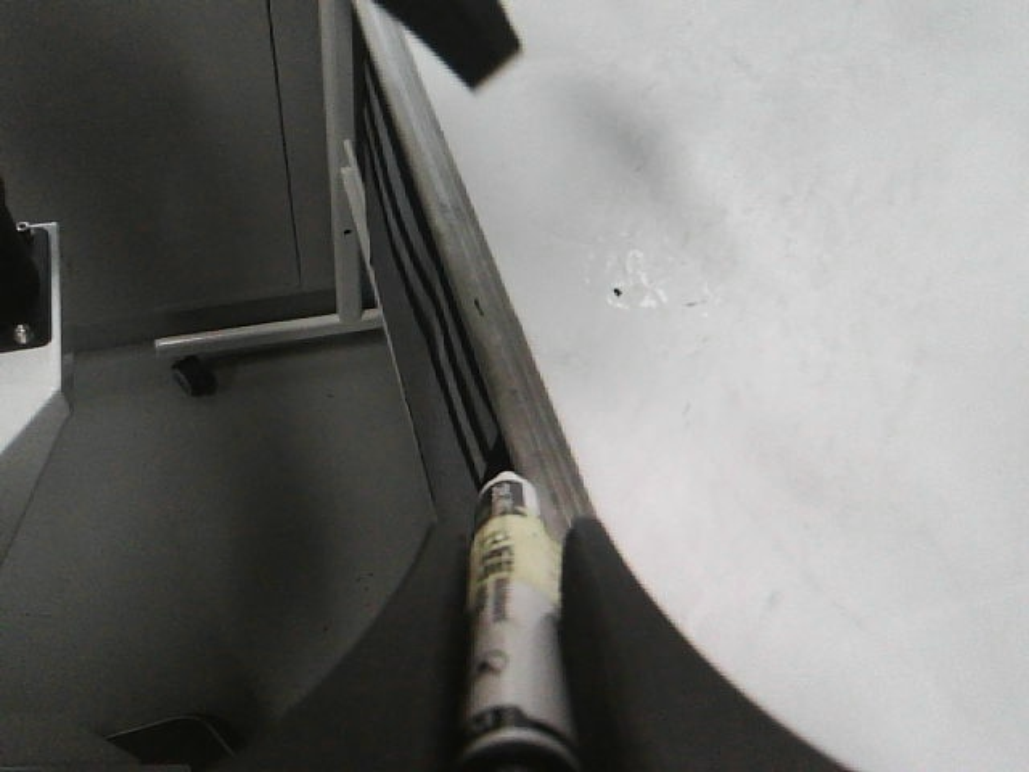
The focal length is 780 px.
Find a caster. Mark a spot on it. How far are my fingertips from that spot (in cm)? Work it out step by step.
Where the fingertips would meet: pixel (525, 583), depth ≈ 11.7 cm
Caster: pixel (195, 377), depth ≈ 133.5 cm
Forward = object depth − fingertip depth = 133.5 − 11.7 = 121.8 cm
Right of the fingertips ≈ -55.0 cm
Down from the fingertips ≈ -1.9 cm
Total distance = √(forward² + right² + down²) = √(121.8² + (-55.0)² + (-1.9)²) = 133.7 cm
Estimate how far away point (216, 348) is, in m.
1.37
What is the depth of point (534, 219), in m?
0.31
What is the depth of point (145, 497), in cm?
123.8
